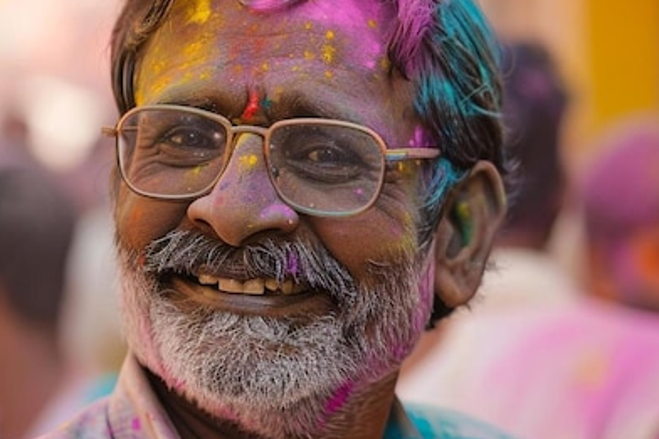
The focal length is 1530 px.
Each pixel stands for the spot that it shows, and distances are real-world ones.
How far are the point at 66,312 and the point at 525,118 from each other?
1.91 metres

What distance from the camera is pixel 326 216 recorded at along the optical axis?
5.96 ft

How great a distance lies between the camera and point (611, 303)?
4.62 meters

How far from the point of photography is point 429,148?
6.38 feet

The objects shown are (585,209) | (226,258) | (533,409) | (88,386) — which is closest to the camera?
(226,258)

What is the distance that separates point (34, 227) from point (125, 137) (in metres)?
2.62

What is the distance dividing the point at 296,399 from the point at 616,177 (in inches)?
115

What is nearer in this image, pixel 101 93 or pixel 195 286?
pixel 195 286

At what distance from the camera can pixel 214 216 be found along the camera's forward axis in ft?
5.75

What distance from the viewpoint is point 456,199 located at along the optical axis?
80.7 inches

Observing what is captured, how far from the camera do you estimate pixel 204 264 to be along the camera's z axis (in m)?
1.79

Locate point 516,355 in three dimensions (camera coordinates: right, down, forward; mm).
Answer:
(418, 304, 3433)

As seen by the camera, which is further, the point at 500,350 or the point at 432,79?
the point at 500,350

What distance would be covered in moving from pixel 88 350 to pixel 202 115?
338 cm

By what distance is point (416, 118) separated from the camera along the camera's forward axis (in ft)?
6.35

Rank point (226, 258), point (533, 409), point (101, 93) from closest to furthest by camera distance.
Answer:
point (226, 258) → point (533, 409) → point (101, 93)

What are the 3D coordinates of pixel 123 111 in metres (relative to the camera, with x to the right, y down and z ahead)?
(-0.28, -0.14, 2.03)

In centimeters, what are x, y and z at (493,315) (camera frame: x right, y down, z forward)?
(39, 23, 365)

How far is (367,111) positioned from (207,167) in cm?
21

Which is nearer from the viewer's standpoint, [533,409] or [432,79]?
[432,79]

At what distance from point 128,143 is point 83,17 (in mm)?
11873

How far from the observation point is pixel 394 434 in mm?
2099

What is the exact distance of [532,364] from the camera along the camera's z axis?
11.1 feet
